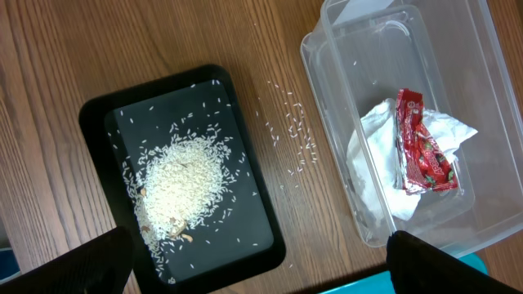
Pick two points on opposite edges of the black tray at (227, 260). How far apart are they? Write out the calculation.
Real size ≈ 19.3 cm
Opposite edges: (110, 208), (257, 161)
Apparent size = sqrt((257 - 110)^2 + (208 - 161)^2) = 154 px
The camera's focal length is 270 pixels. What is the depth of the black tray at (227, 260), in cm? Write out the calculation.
Distance = focal length * real size / apparent size = 270 * 19.3 / 154 = 33.8 cm
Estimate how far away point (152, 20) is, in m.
0.353
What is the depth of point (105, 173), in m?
0.327
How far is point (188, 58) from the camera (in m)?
0.359
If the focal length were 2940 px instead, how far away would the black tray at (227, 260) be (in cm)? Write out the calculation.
Distance = focal length * real size / apparent size = 2940 * 19.3 / 154 = 368.5 cm
